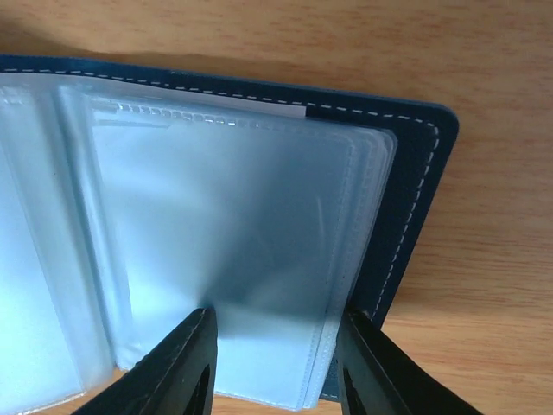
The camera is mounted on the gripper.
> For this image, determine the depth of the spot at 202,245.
~8.6 cm
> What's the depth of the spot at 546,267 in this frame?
~8.5 cm
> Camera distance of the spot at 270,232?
~8.2 cm
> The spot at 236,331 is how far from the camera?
~9.9 cm
